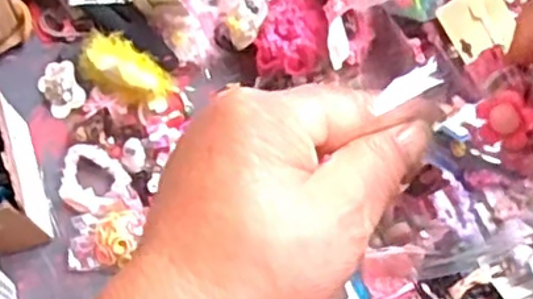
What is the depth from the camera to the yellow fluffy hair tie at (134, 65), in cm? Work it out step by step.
Opposite edges: (85, 38), (169, 96)
Physical size across the line of sight ~ 10.4 cm
Size in pixels = sqrt((169 - 85)**2 + (96 - 38)**2) = 102 px
Focal length ~ 770 px
Distance from the camera = focal length * physical size / size in pixels = 770 * 10.4 / 102 = 78.5 cm
